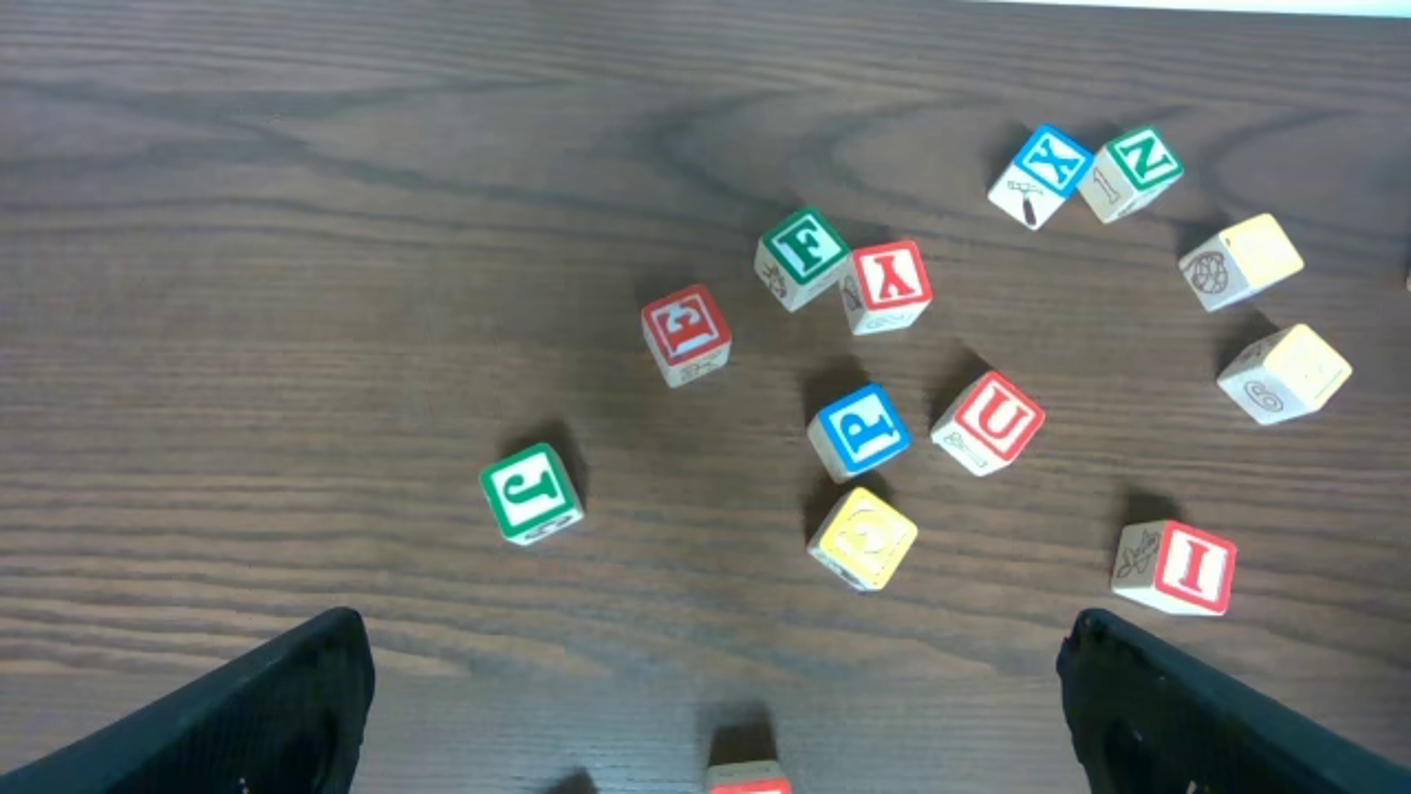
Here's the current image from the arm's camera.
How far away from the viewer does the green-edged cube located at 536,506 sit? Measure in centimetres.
The green-edged cube located at 536,506 sits about 28.2 centimetres away.
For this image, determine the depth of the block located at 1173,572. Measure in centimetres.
That's 28.4 centimetres.
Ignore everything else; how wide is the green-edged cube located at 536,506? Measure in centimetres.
Probably around 3.1 centimetres.
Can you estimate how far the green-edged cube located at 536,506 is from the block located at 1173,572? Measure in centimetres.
Roughly 25.5 centimetres in a straight line.
